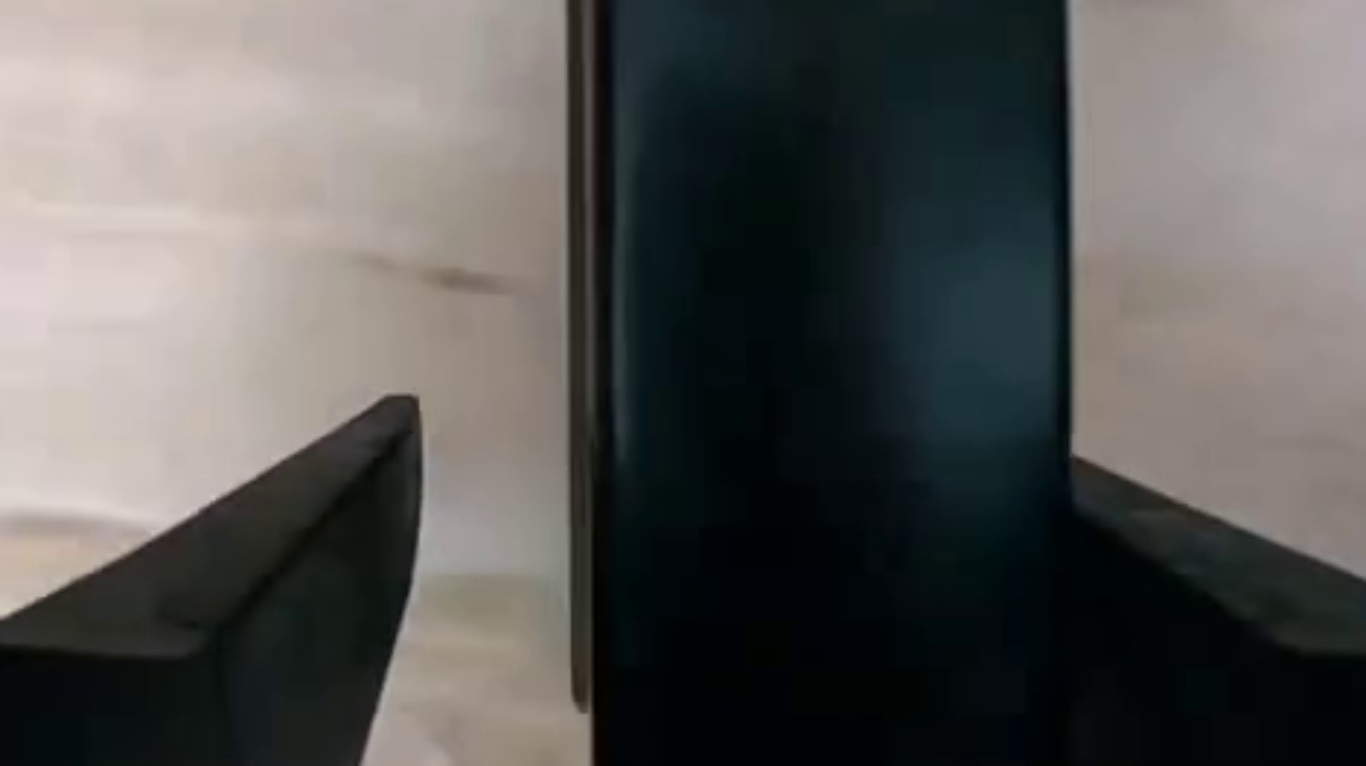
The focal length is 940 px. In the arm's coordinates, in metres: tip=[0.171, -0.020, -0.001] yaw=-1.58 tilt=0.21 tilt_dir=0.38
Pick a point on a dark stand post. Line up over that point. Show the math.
Dark stand post: pixel (822, 234)
Going straight down, the gripper lands at: (653, 422)
Gap right in the image ≈ 0.011 m
Gap up in the image ≈ 0.027 m
Image right, in the arm's axes = (cos(yaw), sin(yaw)) = (cos(-1.58), sin(-1.58)) = (-0.009, -1.000)
Image up, in the arm's axes = (-sin(yaw), cos(yaw)) = (1.000, -0.009)
Move = gap right · image right + gap up · image up = 0.011 · (-0.009, -1.000) + 0.027 · (1.000, -0.009) = (0.027, -0.011) m
Goal = tip + move = (0.171, -0.020) + (0.027, -0.011) = (0.198, -0.031) m
Distance to move = √(0.027² + (-0.011)²) = 0.029 m
Lined up to begin with (within 0.02 m)? 0.029 ≥ 0.02, so no
